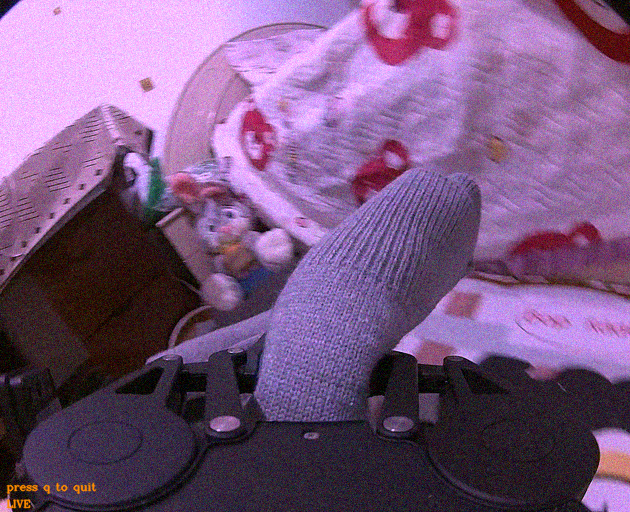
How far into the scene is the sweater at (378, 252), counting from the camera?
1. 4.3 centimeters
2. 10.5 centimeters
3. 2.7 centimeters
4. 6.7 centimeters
2. 10.5 centimeters
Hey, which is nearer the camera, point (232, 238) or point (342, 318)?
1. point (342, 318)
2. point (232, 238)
1. point (342, 318)
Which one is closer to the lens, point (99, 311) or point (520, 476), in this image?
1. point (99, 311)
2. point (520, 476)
2. point (520, 476)
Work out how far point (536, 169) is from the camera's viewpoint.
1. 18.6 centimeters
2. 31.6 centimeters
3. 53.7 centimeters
2. 31.6 centimeters
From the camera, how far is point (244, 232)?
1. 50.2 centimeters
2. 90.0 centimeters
2. 90.0 centimeters
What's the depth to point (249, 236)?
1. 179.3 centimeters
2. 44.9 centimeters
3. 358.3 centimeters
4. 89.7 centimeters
4. 89.7 centimeters
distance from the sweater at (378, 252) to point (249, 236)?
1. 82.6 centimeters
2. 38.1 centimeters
1. 82.6 centimeters
